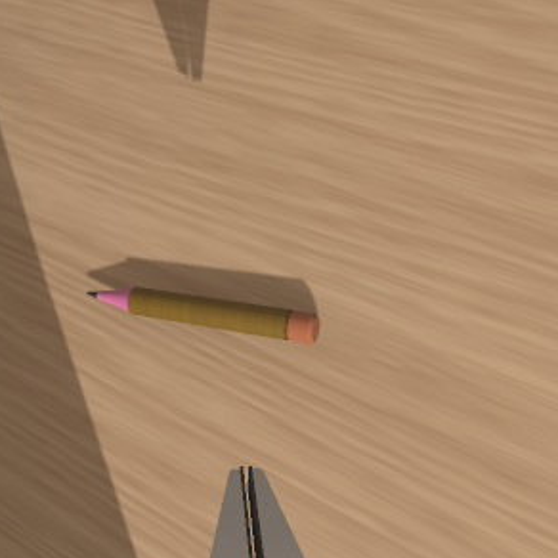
In the tool frame, what's the up-or-down component of the offset to the pen from the tool axis (mm)? Format: JSON Positive means up.
=> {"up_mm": 1}
To get point (536, 299) straight ahead of the gripper, up or down in its camera view? Format: JSON
=> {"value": "up"}
Right or left: which way to slide the gripper toward point (373, 409)? Format: JSON
=> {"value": "right"}
How far does the camera sit from the pen (mm)? Format: JSON
=> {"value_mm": 231}
how far is the pen off the gripper centerline, left or right (mm)? Format: JSON Use signs: + is right.
=> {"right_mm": -4}
How far do I need to slide sideways to line up with point (536, 299) (mm)? Format: JSON Use signs: + is right.
=> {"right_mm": 86}
